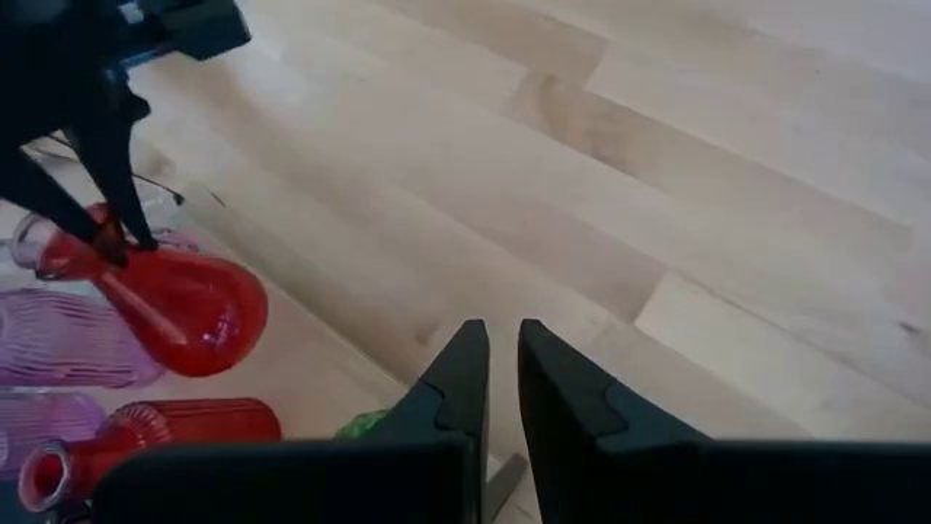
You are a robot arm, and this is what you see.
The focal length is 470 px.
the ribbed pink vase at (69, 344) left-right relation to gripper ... left
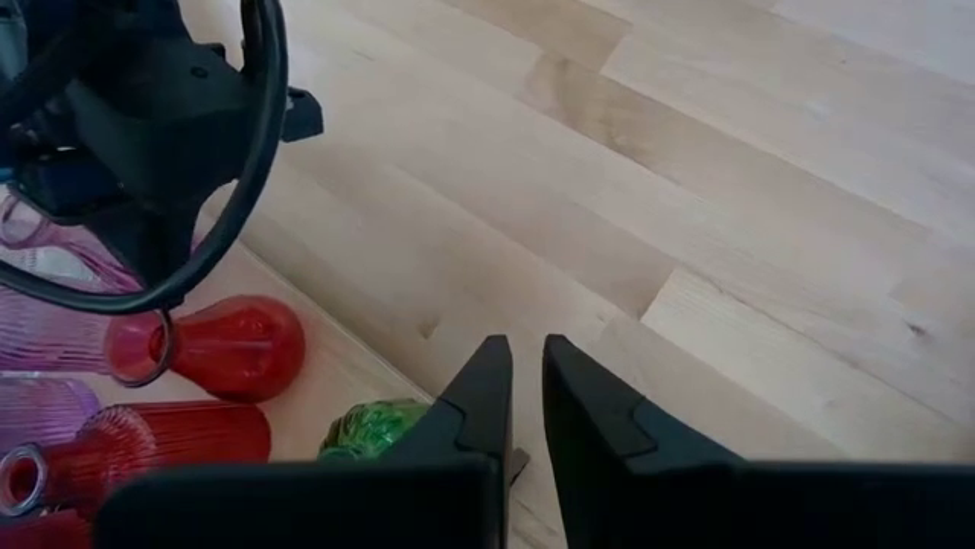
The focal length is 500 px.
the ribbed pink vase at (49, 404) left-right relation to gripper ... left
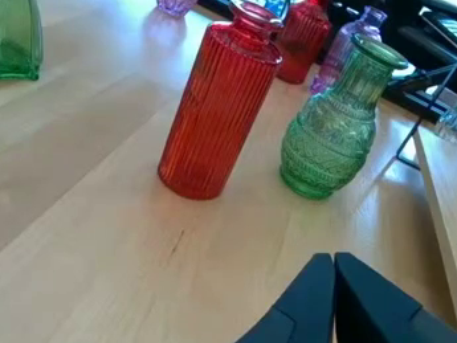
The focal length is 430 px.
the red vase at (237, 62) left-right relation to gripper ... left
